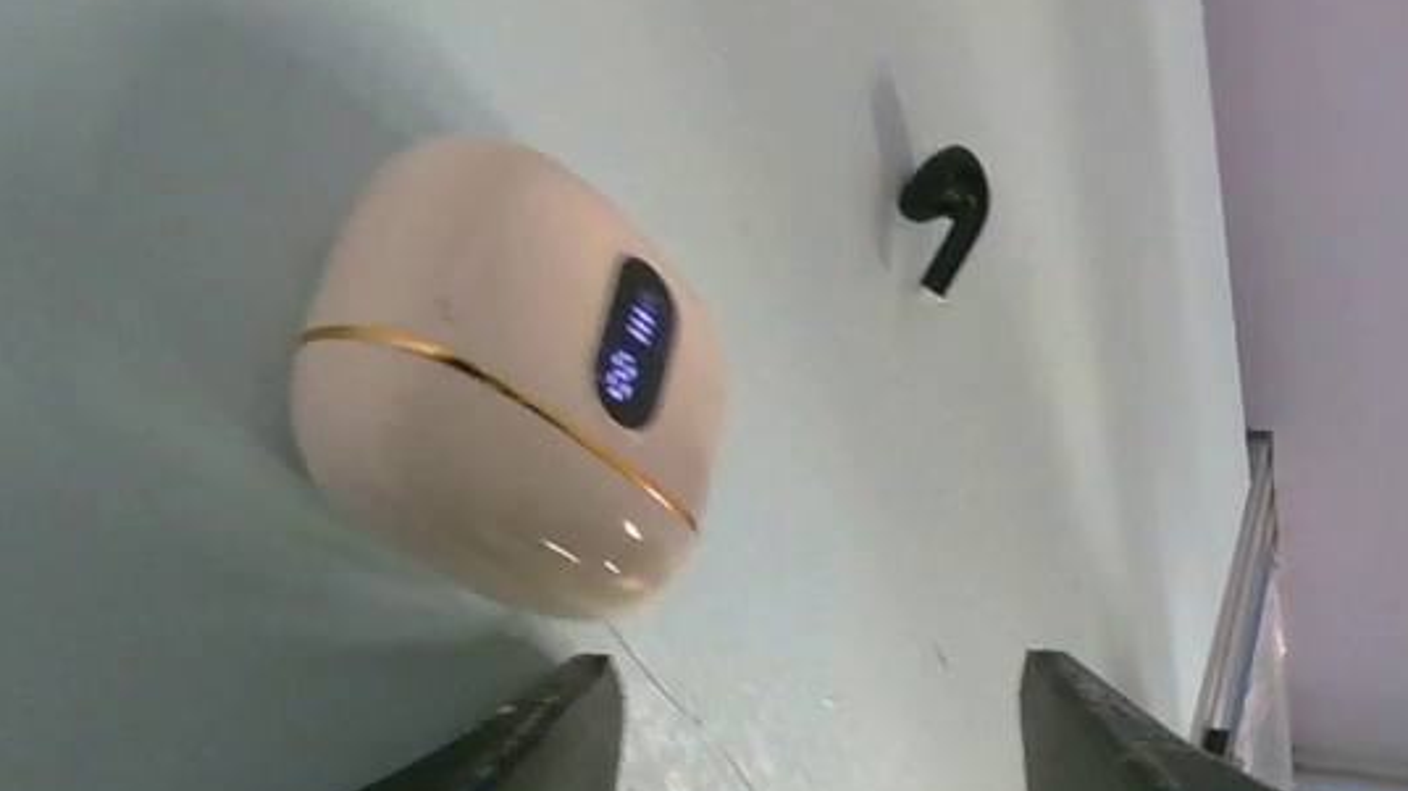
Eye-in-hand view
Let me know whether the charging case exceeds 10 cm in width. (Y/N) N.
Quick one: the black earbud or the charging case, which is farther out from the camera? black earbud
